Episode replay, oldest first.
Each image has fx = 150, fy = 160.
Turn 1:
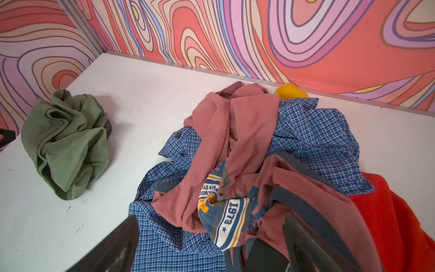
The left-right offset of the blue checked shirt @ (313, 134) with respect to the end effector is 6.2 in to the right.
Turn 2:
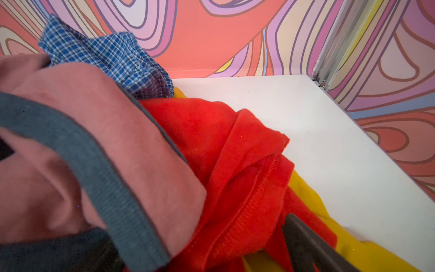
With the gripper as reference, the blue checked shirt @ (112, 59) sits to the left.
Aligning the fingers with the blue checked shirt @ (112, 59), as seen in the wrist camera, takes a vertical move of 3.2 in up.
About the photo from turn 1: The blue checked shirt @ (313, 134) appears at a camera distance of 8.9 in.
